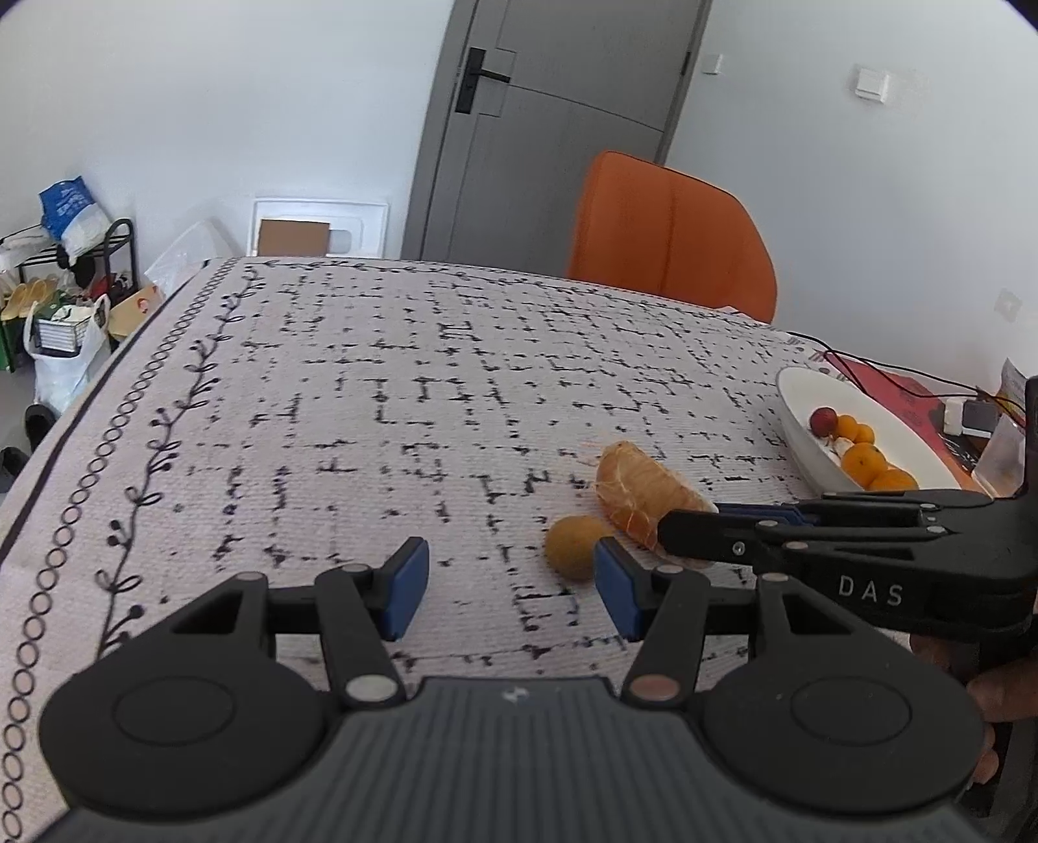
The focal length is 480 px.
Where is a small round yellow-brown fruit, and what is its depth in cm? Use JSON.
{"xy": [571, 539], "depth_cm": 17.8}
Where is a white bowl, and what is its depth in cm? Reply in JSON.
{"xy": [805, 390], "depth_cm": 34.5}
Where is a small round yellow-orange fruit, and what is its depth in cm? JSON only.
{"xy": [895, 478], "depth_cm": 24.3}
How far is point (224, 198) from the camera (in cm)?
124.3
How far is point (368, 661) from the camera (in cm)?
6.5
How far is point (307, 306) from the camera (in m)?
0.317
